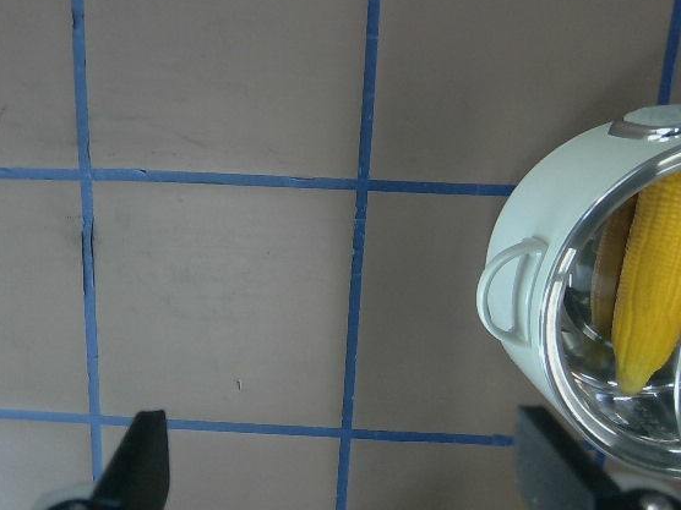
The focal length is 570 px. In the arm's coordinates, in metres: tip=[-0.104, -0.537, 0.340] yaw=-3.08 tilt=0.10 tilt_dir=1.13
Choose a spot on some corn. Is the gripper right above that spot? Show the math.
Corn: pixel (647, 314)
Where the gripper would land: (325, 209)
Gap right in the image ≈ 0.238 m
Gap up in the image ≈ -0.068 m
Image right, in the arm's axes = (cos(yaw), sin(yaw)) = (cos(-3.08), sin(-3.08)) = (-0.998, -0.062)
Image up, in the arm's axes = (-sin(yaw), cos(yaw)) = (0.062, -0.998)
Move = gap right * image right + gap up * image up = 0.238 * (-0.998, -0.062) + (-0.068) * (0.062, -0.998) = (-0.242, 0.053) m
Target = tip + move = (-0.104, -0.537) + (-0.242, 0.053) = (-0.346, -0.484) m
Distance to move = sqrt((-0.242)^2 + 0.053^2) = 0.248 m
Lined up (within 0.02 m)? 0.248 >= 0.02, so no
